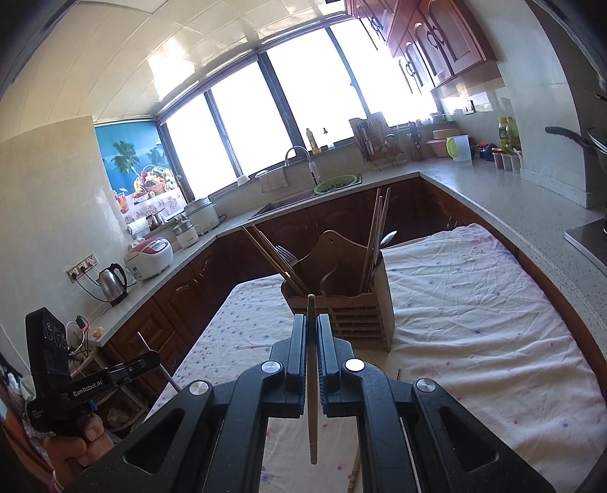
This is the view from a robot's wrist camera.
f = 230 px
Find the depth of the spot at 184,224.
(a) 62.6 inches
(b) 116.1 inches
a
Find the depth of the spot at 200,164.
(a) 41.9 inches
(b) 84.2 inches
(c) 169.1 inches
b
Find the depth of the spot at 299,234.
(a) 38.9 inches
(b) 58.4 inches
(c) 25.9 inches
b
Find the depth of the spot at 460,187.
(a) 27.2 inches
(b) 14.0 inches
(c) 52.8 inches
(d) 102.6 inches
a
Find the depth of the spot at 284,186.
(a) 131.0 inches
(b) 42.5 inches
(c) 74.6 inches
c
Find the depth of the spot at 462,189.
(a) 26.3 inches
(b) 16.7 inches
a
